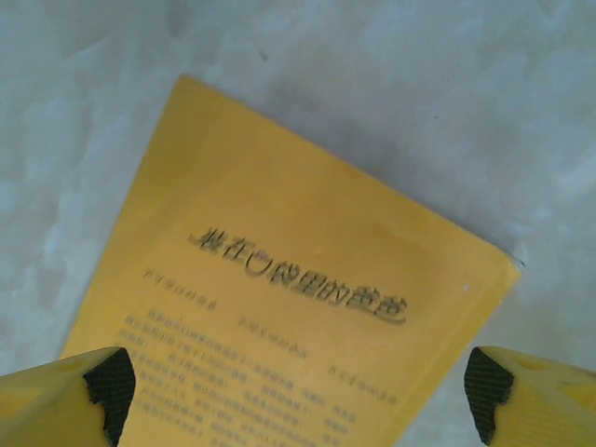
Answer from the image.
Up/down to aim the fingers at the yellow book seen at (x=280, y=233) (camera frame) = Up.
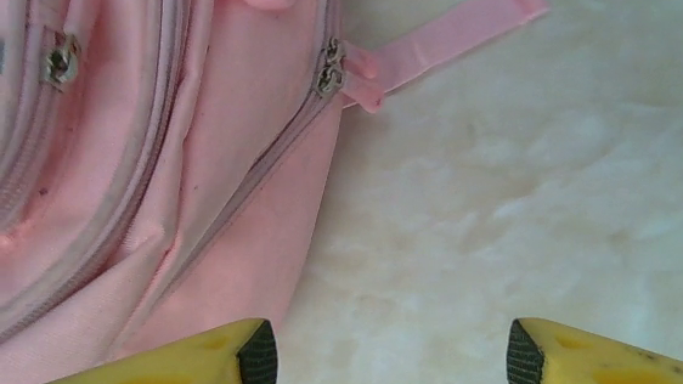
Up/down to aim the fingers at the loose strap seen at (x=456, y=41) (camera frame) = Up.
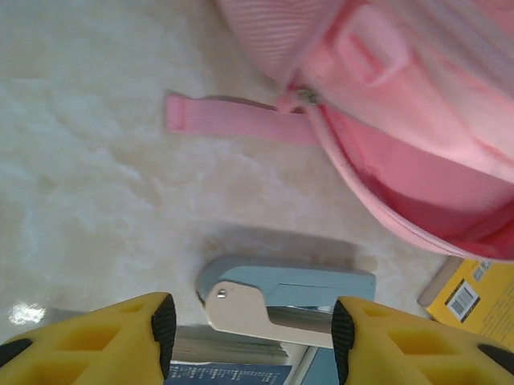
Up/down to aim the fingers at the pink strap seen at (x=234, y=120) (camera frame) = Up.
